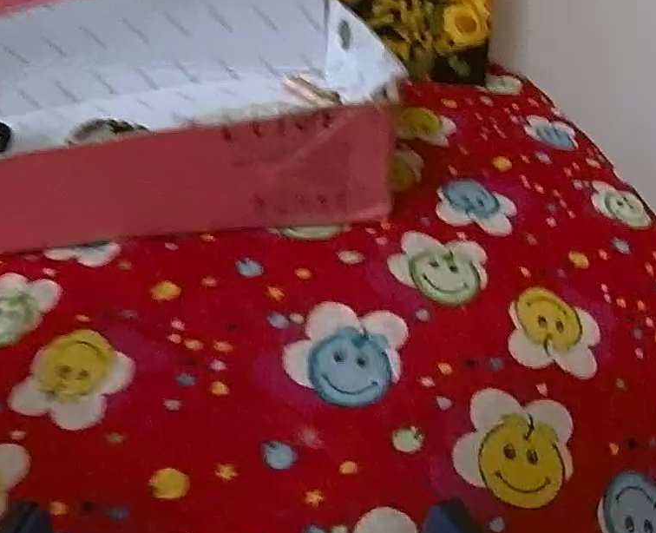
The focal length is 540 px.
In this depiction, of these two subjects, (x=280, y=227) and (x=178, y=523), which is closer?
(x=178, y=523)

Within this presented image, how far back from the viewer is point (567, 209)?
23.3cm

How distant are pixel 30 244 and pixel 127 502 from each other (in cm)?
12.2

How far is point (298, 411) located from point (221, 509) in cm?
3.7

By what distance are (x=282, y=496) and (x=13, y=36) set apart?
0.31 meters

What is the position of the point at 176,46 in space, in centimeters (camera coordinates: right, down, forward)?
(-8.8, -14.1, 30.6)

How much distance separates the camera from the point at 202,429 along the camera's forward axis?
0.14 meters

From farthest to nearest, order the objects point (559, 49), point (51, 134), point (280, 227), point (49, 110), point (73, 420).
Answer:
point (559, 49) > point (49, 110) > point (51, 134) > point (280, 227) > point (73, 420)

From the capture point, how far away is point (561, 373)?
0.526ft

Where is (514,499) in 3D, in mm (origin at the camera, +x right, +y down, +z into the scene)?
(53, 59, 128)

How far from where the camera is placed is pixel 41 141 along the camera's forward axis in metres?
0.27

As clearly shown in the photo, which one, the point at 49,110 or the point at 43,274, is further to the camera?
the point at 49,110

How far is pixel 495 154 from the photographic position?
10.47 inches

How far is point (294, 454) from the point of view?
5.34 inches

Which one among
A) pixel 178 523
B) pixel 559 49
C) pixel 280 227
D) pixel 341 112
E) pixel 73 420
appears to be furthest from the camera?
pixel 559 49

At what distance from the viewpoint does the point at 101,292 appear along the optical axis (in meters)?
0.18

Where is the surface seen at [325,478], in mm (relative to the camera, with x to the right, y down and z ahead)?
(0, 55, 131)

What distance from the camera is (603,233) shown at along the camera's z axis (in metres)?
0.22

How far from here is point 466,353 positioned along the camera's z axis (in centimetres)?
16.5

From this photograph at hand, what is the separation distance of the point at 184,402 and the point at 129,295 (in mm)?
51

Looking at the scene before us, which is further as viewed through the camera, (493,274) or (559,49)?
(559,49)

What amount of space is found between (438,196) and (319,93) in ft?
0.33

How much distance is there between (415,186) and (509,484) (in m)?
0.14
